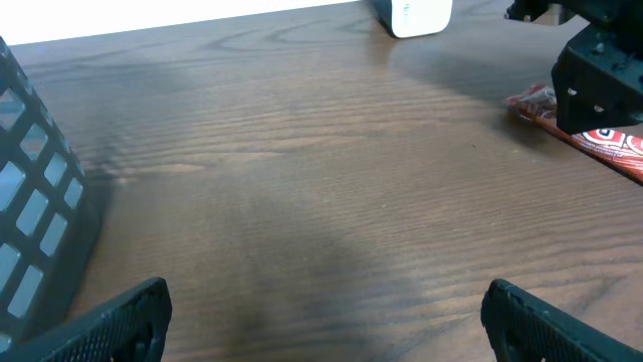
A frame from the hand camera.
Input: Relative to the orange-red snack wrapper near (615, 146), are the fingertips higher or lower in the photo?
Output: lower
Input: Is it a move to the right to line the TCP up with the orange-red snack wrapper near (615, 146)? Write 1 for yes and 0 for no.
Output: 1
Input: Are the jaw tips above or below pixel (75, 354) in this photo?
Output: above
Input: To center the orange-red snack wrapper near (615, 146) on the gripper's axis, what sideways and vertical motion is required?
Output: right by 25.7 cm; down by 2.5 cm
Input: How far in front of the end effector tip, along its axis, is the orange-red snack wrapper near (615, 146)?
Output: 19.9 cm
